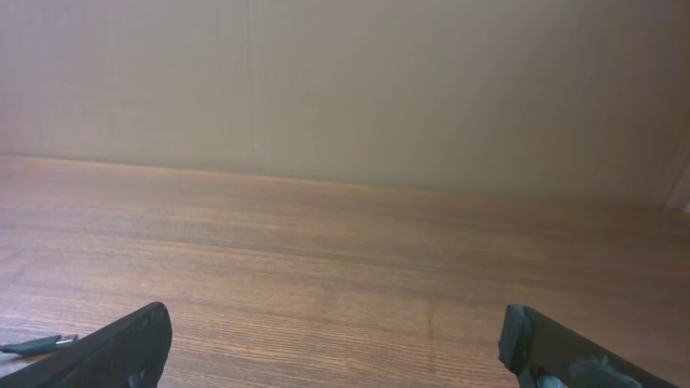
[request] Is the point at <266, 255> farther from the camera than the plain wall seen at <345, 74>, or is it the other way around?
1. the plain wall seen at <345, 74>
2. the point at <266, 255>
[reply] 1.
